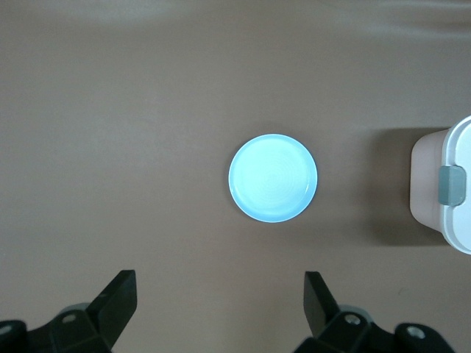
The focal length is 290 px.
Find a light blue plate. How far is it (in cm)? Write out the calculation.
Pixel: (272, 170)
Endpoints: (241, 209), (304, 147)
Apparent span = √((304 − 241)² + (209 − 147)²) = 88 px
True span ≈ 18.5 cm
Distance = focal length × true span ÷ apparent span = 290 × 18.5 ÷ 88 = 61.0 cm
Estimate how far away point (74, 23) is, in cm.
59.2
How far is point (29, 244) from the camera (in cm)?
62.0
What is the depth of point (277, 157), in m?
0.61
